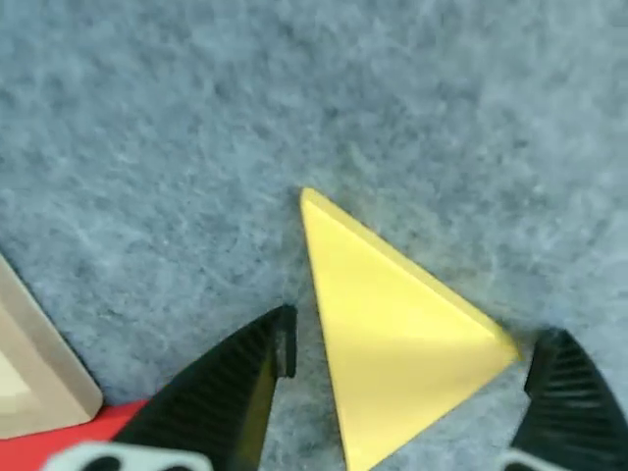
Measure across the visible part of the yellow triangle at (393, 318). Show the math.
Physical size ≈ 3.7 cm
Edges: (323, 331), (470, 305)
Size in pixels = √((470 - 323)² + (331 - 305)²) = 149 px
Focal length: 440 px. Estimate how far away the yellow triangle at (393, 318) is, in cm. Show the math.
Depth = focal length × physical size / size in pixels = 440 × 3.7 / 149 = 10.9 cm
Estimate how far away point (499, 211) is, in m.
0.106
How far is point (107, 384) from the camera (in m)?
0.138
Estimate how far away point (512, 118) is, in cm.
9.7
